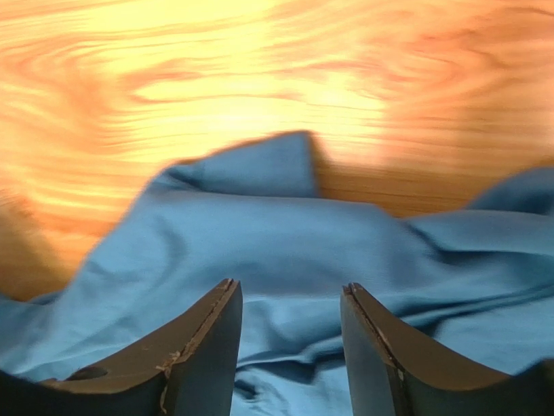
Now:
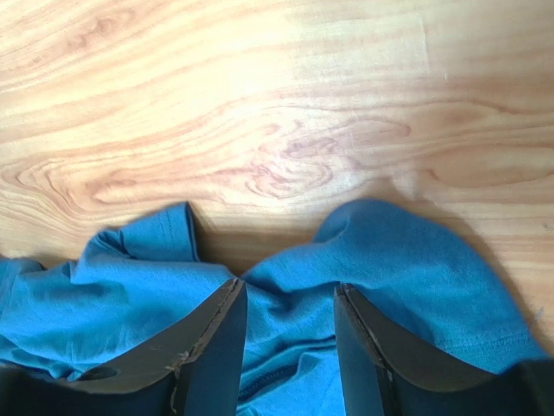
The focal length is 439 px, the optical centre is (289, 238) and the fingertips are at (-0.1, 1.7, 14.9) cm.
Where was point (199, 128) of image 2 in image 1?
[307, 11]
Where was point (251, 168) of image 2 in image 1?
[359, 62]
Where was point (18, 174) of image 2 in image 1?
[28, 60]
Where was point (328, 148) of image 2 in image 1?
[465, 42]
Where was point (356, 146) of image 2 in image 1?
[499, 40]
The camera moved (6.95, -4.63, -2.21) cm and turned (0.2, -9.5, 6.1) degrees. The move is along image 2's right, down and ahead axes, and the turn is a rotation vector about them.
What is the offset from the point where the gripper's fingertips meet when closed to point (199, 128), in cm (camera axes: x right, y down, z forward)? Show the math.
Same point in image 1: (307, 11)
Lens distortion: small
Corrected for the turn = (307, 11) rotated by (-0.2, 9.5, -6.1) degrees = (356, 5)
Disparity in x = 356 - 199 = 157 px
Pixels from centre = 356 - 289 = 67 px
Depth = (focal length × move right - pixels from centre × move ahead) / disparity = (439 × 6.95 - 67 × (-2.21)) / 157 = (3051.05 - (-148.07)) / 157 = 3199.12 / 157 = 20.4 cm
Right of the camera = (x - centre x) × depth / focal length = (199 - 289) × 20.4 / 439 = -4.2 cm
Down from the camera = (y - centre y) × depth / focal length = (128 - 238) × 20.4 / 439 = -5.1 cm
From the fingertips = (right, down, depth) - fingertips = (-4.2, -5.1, 20.4) - (-0.1, 1.7, 14.9) = (-4.1, -6.8, 5.5) cm
Between the fingers? no
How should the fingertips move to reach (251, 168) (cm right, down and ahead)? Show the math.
Same point in image 1: (359, 62)
Lens distortion: small
Corrected for the turn = (359, 62) rotated by (-0.2, 9.5, -6.1) degrees = (416, 47)
Disparity in x = 416 - 251 = 165 px
Pixels from centre = 416 - 289 = 127 px
Depth = (focal length × move right - pixels from centre × move ahead) / disparity = (439 × 6.95 - 127 × (-2.21)) / 165 = (3051.05 - (-280.67)) / 165 = 3331.72 / 165 = 20.2 cm
Right of the camera = (x - centre x) × depth / focal length = (251 - 289) × 20.2 / 439 = -1.7 cm
Down from the camera = (y - centre y) × depth / focal length = (168 - 238) × 20.2 / 439 = -3.2 cm
From the fingertips = (right, down, depth) - fingertips = (-1.7, -3.2, 20.2) - (-0.1, 1.7, 14.9) = (-1.6, -4.9, 5.3) cm
Between the fingers? no
